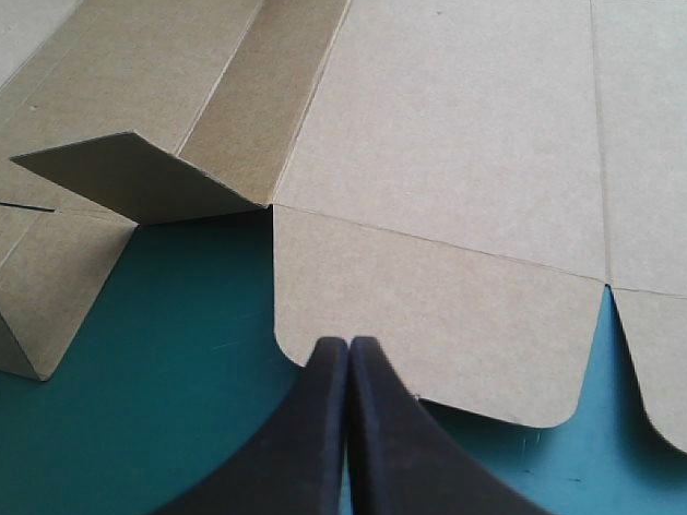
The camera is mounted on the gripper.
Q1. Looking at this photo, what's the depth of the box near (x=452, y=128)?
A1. 0.358 m.

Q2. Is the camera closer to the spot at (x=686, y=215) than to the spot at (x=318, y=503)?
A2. Nope.

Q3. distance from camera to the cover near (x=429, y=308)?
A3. 0.279 m.

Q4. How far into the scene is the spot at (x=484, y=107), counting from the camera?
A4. 0.366 m.

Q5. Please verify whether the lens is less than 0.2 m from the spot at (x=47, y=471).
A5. Nope.

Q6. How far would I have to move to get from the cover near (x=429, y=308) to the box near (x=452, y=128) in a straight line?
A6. 0.141 m.

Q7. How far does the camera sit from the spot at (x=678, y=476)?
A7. 0.229 m.

